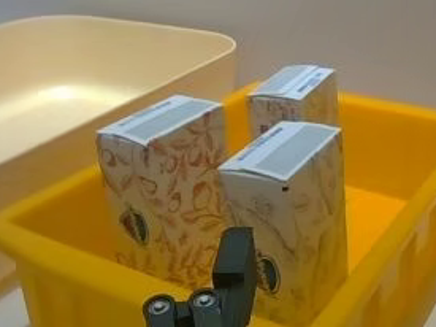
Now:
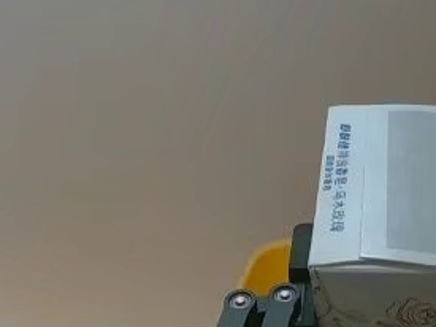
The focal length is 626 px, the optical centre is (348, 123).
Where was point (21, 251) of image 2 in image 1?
[376, 52]
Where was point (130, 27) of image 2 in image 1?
out of view
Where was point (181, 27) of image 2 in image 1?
out of view
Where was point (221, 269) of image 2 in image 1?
out of view
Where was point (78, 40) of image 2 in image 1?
out of view
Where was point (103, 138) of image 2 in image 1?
out of view
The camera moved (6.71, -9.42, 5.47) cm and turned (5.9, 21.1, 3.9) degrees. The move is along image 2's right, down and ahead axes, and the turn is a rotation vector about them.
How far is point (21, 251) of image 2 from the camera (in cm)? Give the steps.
Match in image 1: (376, 52)
Lens distortion: small
With the camera's turn undone = (376, 52) rotated by (-5.9, -21.1, -3.9) degrees = (136, 122)
Shift in y = 122 - 251 = -129 px
Pixels from centre = 122 - 123 = -1 px
Depth = (focal length * move down - pixels from centre * move ahead) / shift = (626 * (-9.42) - (-1) * 5.47) / (-129) = (-5896.92 - (-5.47)) / (-129) = -5891.45 / (-129) = 45.7 cm
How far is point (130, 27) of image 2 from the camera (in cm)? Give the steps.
Match in image 1: out of view, so can't triangulate
Depth by eye ~ 40.3 cm
